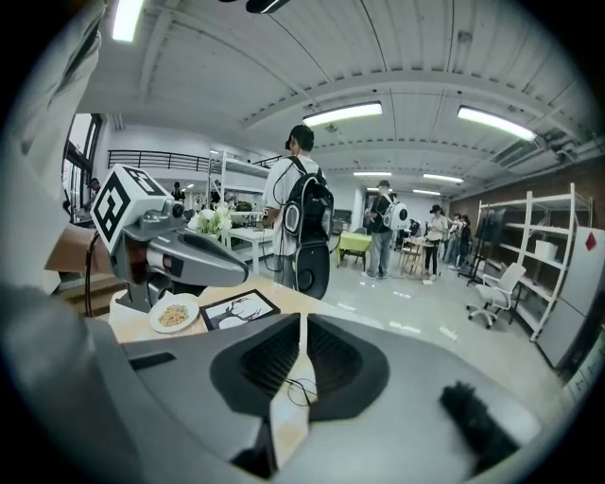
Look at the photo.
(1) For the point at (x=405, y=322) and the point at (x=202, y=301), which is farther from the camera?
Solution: The point at (x=405, y=322)
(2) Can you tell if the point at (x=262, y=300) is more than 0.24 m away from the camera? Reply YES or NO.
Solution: YES
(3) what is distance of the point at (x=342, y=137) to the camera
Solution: 2.42 m
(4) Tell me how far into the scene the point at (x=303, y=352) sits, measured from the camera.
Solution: 0.27 m
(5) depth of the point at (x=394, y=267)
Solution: 2.99 m
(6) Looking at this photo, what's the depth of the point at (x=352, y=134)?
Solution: 2.64 m
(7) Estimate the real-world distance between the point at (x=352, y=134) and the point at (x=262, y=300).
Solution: 3.59 m
